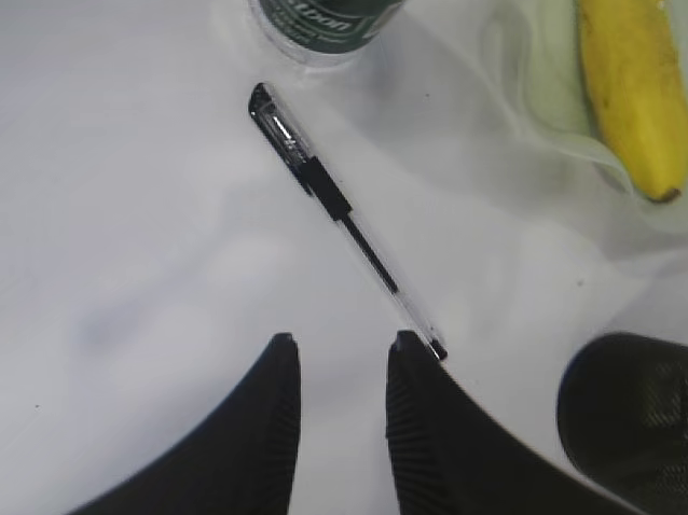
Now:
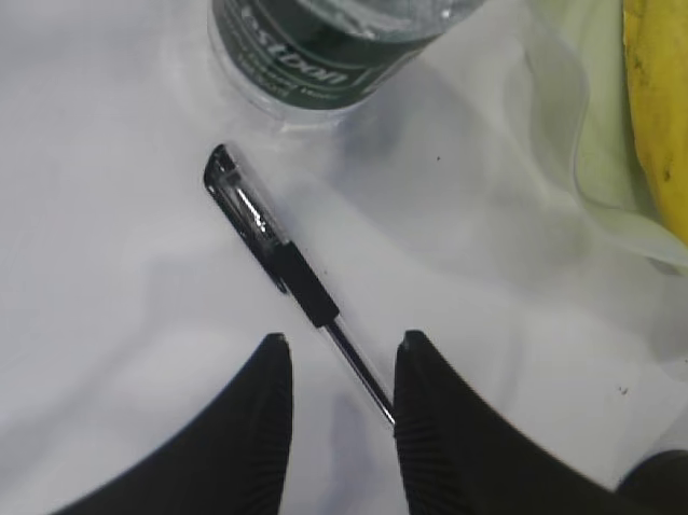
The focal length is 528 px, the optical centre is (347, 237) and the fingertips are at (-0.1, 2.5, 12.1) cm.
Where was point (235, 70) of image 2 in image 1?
[269, 25]
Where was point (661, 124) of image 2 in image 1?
[602, 63]
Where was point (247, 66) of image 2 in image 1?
[279, 21]
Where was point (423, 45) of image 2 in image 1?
out of view
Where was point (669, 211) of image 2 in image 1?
[608, 132]
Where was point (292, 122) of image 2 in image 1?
[313, 65]
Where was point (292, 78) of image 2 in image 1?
[312, 27]
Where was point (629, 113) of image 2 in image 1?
[581, 56]
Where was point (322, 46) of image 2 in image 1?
[333, 4]
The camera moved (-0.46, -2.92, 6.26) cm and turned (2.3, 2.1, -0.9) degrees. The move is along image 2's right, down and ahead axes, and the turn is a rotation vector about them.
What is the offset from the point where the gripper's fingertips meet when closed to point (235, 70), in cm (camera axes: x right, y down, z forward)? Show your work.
In image 1: (269, 25)
Lens distortion: small
Without the rotation = (269, 25) rotated by (-2.3, -2.1, 0.9) degrees = (254, 47)
Shift in y = 47 - 70 = -23 px
Pixels from centre = 47 - 237 = -190 px
Depth = (focal length × move down - pixels from centre × move ahead) / shift = (528 × (-2.92) - (-190) × 6.26) / (-23) = (-1541.76 - (-1189.4)) / (-23) = -352.36 / (-23) = 15.3 cm
Right of the camera = (x - centre x) × depth / focal length = (235 - 347) × 15.3 / 528 = -3.2 cm
Down from the camera = (y - centre y) × depth / focal length = (70 - 237) × 15.3 / 528 = -4.8 cm
Offset = (right, down, depth) - fingertips = (-3.2, -4.8, 15.3) - (-0.1, 2.5, 12.1) = (-3.1, -7.3, 3.2) cm
Is that point where the fingertips would close? no
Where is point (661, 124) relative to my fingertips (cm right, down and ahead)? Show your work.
In image 1: (602, 63)
Lens distortion: small
Without the rotation = (602, 63) rotated by (-2.3, -2.1, 0.9) degrees = (578, 93)
Shift in x = 578 - 661 = -83 px
Pixels from centre = 578 - 347 = 231 px
Depth = (focal length × move right - pixels from centre × move ahead) / shift = (528 × (-0.46) - 231 × 6.26) / (-83) = (-242.88 - 1446.06) / (-83) = -1688.94 / (-83) = 20.3 cm
Right of the camera = (x - centre x) × depth / focal length = (661 - 347) × 20.3 / 528 = 12.1 cm
Down from the camera = (y - centre y) × depth / focal length = (124 - 237) × 20.3 / 528 = -4.3 cm
Offset = (right, down, depth) - fingertips = (12.1, -4.3, 20.3) - (-0.1, 2.5, 12.1) = (12.2, -6.8, 8.2) cm
Is that point where the fingertips would close? no
